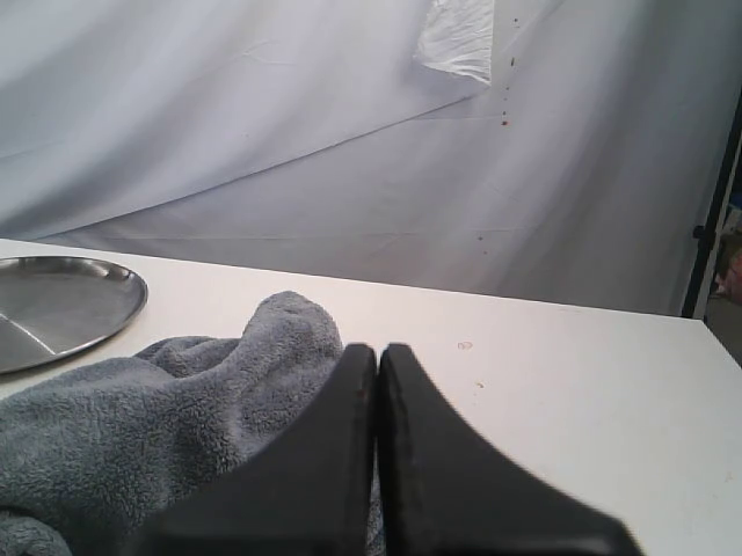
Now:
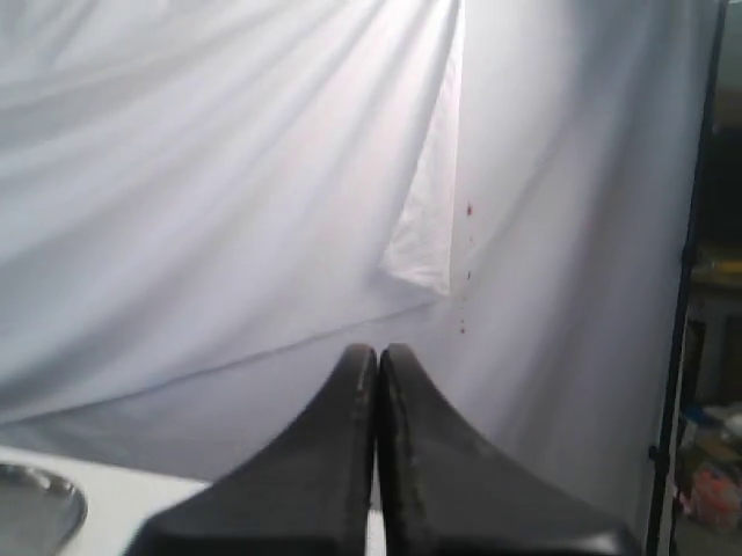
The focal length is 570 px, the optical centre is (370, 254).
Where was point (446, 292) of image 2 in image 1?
[488, 82]
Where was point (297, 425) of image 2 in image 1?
on the gripper
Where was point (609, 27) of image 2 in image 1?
out of view
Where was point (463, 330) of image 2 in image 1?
[505, 122]
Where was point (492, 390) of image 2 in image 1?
[533, 185]
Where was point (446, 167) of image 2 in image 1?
out of view
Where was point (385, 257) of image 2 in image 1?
[420, 47]
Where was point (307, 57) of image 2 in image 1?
out of view
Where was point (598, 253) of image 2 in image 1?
[662, 26]
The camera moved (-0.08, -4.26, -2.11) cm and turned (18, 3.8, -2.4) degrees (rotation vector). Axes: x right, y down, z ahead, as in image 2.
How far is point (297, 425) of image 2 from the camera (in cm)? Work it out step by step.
Same point in image 1: it moves with the camera, so can't triangulate
Depth ≈ 8.3 cm
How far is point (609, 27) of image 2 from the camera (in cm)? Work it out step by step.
Same point in image 1: out of view, so can't triangulate
Depth ≈ 122.0 cm
